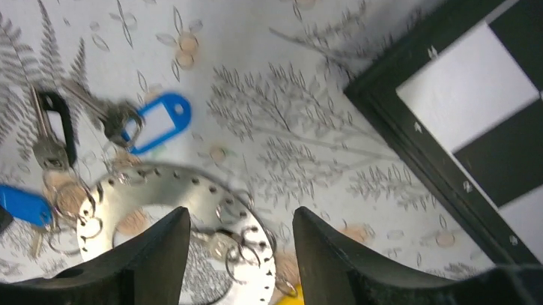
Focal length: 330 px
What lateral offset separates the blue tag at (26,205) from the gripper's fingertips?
0.148 m to the left
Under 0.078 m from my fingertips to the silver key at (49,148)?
no
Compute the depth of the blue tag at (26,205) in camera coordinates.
0.221 m
